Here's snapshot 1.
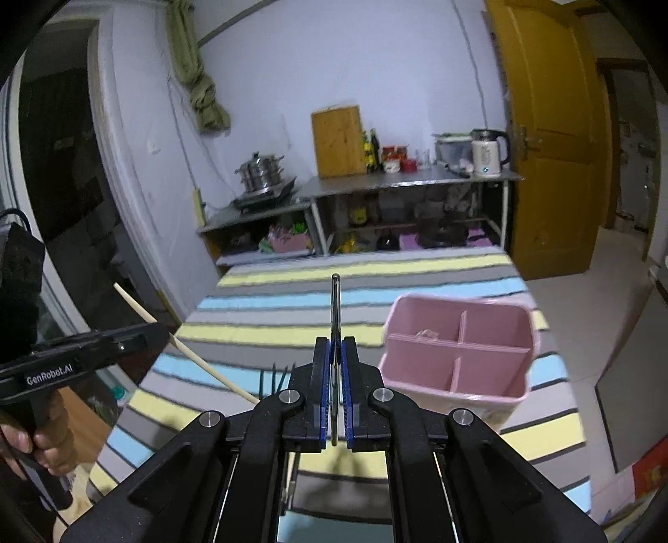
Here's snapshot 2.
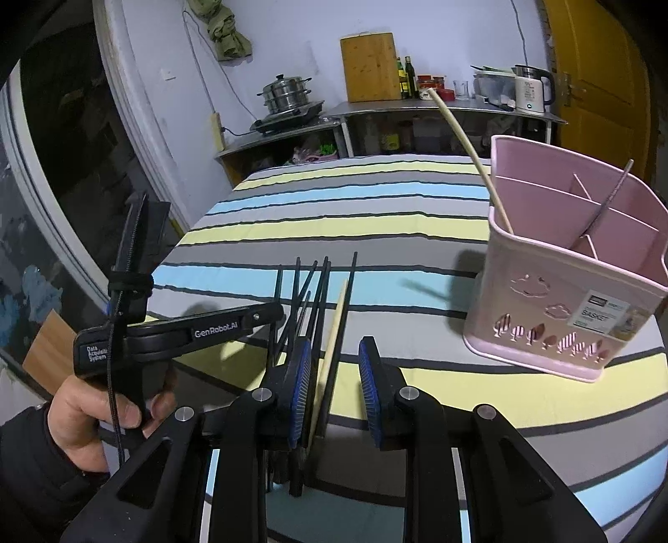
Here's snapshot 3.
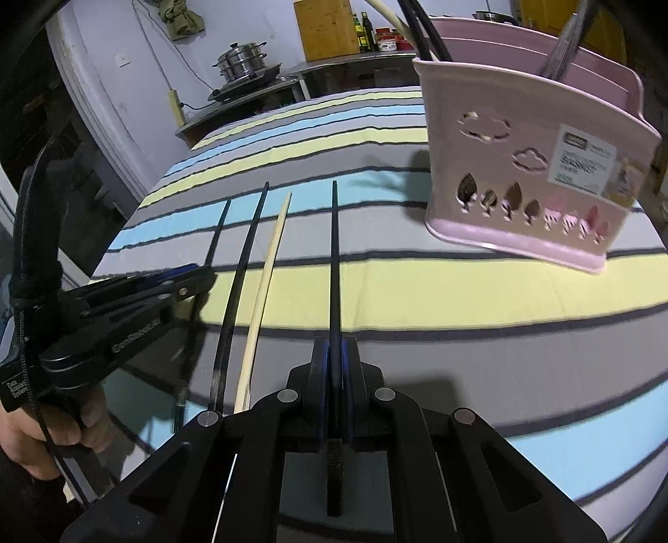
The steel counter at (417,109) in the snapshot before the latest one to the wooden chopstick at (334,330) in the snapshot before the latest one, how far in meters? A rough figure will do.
Approx. 1.08 metres.
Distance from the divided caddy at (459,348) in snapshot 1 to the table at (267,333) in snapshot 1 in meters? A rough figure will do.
Approx. 0.35 metres.
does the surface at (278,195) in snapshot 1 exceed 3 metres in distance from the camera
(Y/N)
N.
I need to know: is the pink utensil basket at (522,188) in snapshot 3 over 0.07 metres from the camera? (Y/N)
Y.
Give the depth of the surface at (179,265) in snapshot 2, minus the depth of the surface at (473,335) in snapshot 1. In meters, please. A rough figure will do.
0.13 metres.
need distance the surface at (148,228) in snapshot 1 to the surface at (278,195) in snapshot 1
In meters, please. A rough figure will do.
Approx. 0.74 metres.
